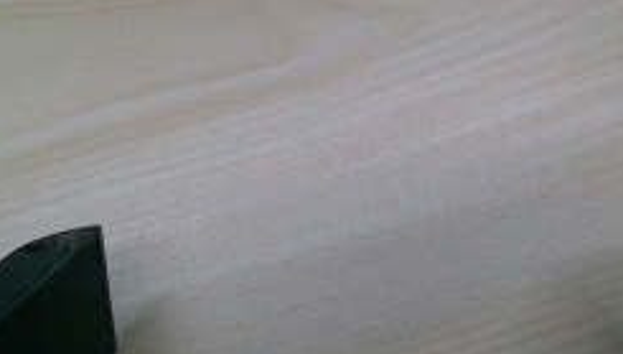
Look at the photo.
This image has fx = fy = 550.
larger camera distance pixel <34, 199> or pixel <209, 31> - pixel <209, 31>
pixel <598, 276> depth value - 101 mm
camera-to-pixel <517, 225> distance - 107 mm
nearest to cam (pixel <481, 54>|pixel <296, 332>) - pixel <296, 332>
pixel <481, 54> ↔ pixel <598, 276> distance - 57 mm
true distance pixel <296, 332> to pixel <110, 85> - 72 mm
